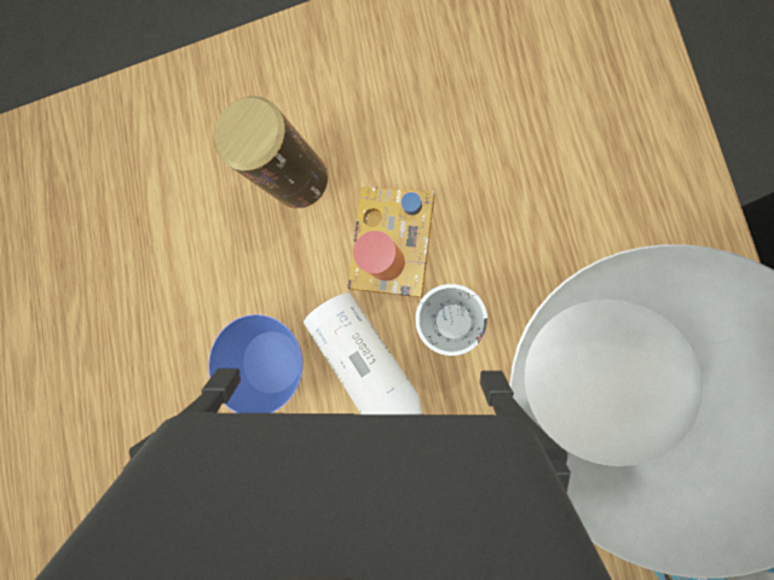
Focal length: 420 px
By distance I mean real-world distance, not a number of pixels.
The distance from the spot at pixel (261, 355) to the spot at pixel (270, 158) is 21.2 cm.
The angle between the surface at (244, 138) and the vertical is 90 deg.
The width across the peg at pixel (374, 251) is 3.9 cm.
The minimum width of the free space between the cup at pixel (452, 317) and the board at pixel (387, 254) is 1.8 cm.
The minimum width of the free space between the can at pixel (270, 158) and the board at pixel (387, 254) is 4.1 cm.
